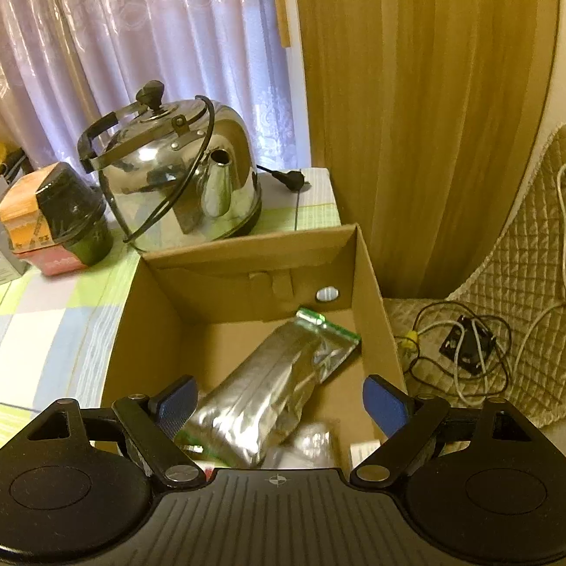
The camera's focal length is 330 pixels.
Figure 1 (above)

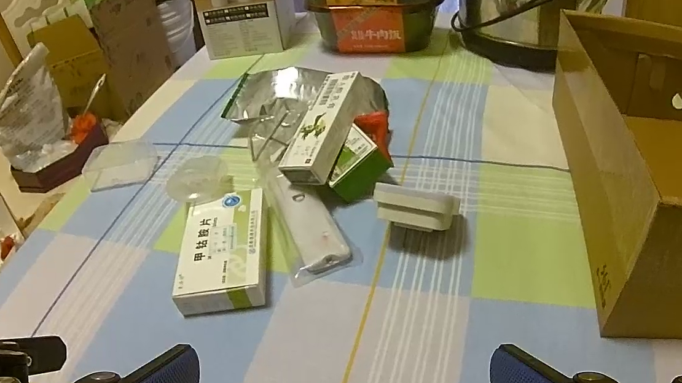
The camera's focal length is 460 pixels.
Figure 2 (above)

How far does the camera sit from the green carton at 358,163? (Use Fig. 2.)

403 mm

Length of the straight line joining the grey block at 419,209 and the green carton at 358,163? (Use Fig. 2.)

88 mm

